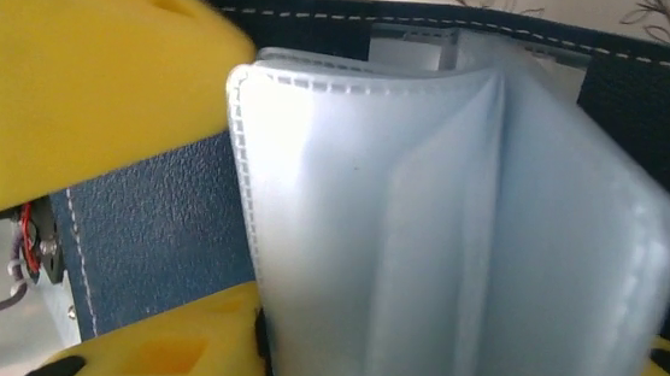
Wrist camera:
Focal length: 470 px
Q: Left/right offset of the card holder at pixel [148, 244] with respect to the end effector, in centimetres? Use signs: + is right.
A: -4.3
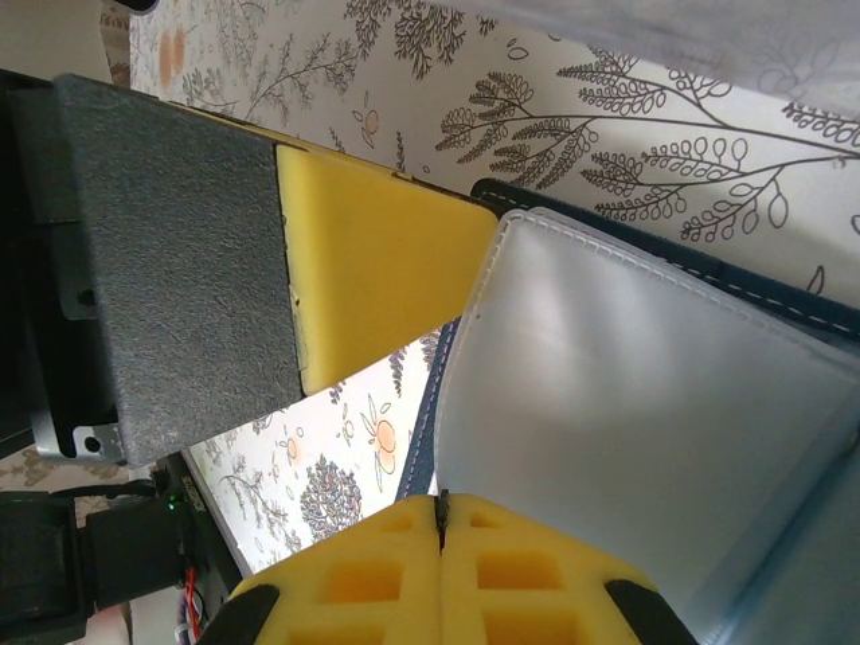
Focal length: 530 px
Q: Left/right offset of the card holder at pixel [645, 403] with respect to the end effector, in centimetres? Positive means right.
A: 3.7
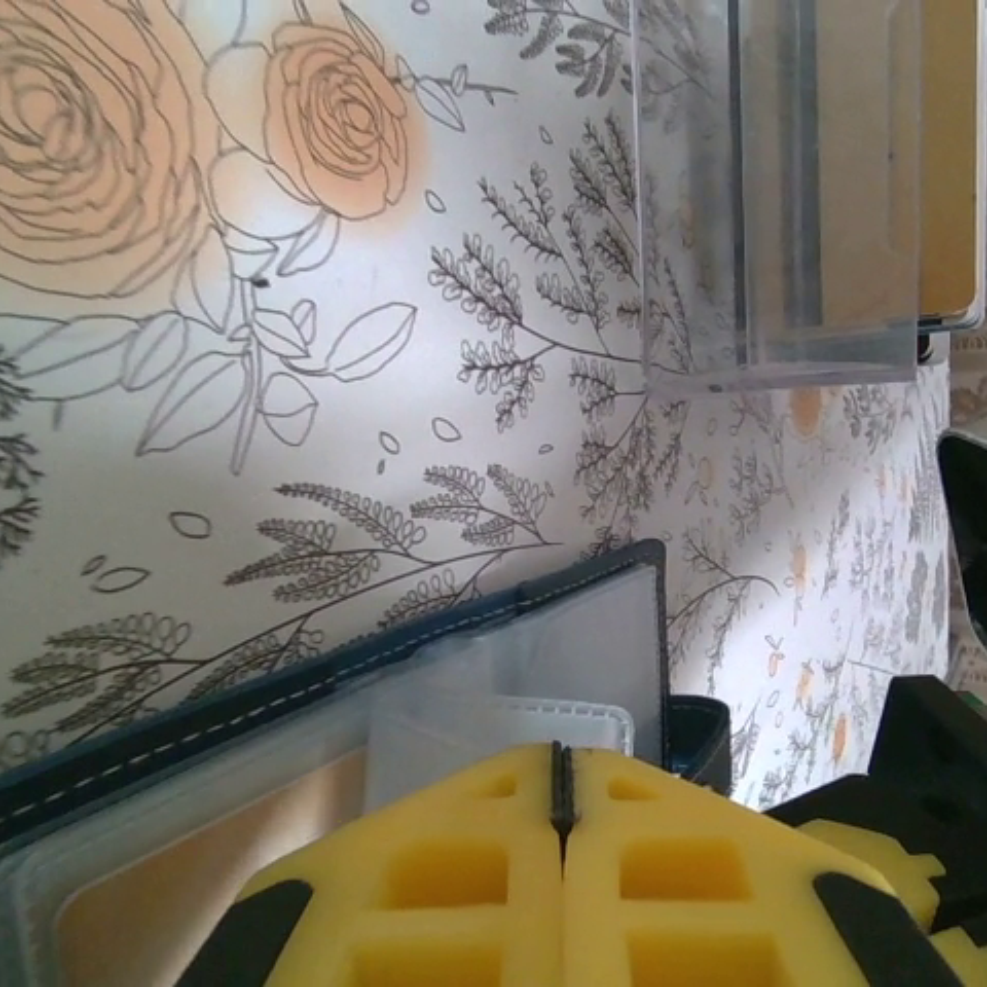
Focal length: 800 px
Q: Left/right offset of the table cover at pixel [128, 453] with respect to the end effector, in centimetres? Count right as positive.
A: -4.9
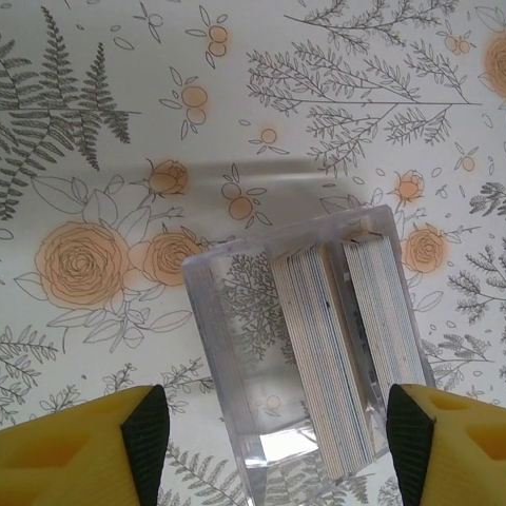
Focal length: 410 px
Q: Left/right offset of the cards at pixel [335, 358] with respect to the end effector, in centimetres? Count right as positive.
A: 2.2
